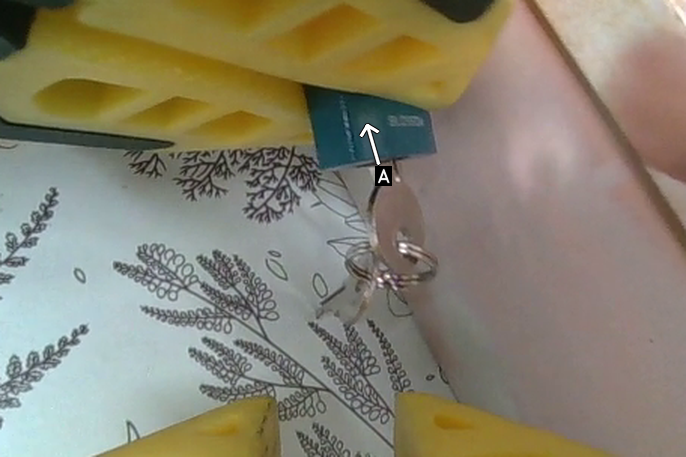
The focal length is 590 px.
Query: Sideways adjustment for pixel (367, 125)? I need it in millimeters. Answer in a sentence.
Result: Compared with the fingertips, pixel (367, 125) sits off to the side by 4 millimeters right.
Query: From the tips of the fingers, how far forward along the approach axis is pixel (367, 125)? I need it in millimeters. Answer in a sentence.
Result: Projected onto the approach axis, the distance from the fingertips to pixel (367, 125) comes to 8 millimeters.
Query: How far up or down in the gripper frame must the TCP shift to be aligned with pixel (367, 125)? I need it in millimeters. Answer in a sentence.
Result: For the arm to point straight at pixel (367, 125), its up/down shift in the gripper's own frame is 47 millimeters up.
